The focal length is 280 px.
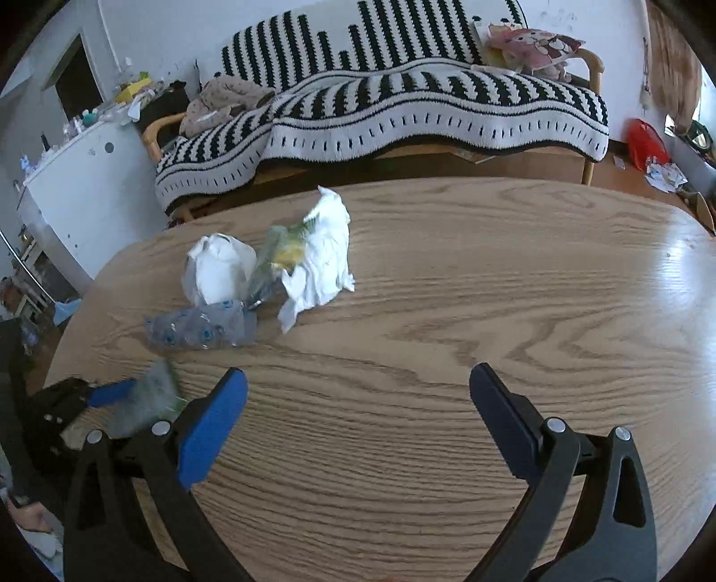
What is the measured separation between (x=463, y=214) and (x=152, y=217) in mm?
1639

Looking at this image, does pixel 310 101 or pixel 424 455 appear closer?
pixel 424 455

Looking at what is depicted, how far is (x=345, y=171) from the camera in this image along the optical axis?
2.423 feet

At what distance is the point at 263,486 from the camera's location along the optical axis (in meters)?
0.13

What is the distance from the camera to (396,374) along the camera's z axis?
6.24 inches

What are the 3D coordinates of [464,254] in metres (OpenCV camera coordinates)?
(0.083, -0.032, 0.204)

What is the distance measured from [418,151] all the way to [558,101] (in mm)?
478

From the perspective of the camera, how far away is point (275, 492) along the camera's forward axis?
12.5 centimetres

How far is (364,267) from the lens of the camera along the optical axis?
0.714 feet

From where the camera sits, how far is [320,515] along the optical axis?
0.372 feet

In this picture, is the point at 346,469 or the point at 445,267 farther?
the point at 445,267

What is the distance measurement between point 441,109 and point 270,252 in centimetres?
67.3

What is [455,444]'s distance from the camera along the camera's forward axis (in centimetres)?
12.5

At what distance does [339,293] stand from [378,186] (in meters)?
0.15

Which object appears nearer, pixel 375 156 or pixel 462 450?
pixel 462 450

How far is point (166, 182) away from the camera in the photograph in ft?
2.54

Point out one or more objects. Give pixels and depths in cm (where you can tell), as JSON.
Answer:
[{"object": "blister pack", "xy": [202, 329], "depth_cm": 18.8}, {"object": "crumpled white tissue", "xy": [325, 255], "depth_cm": 18.4}, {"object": "white cabinet", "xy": [76, 188]}, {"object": "white crumpled bag", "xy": [219, 269], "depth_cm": 19.4}, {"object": "black-and-white striped blanket", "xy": [403, 103], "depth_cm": 58.7}, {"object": "green-yellow wrapper", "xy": [282, 255], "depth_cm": 16.4}]

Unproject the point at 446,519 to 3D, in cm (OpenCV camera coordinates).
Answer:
(4.4, 11.5, 10.0)
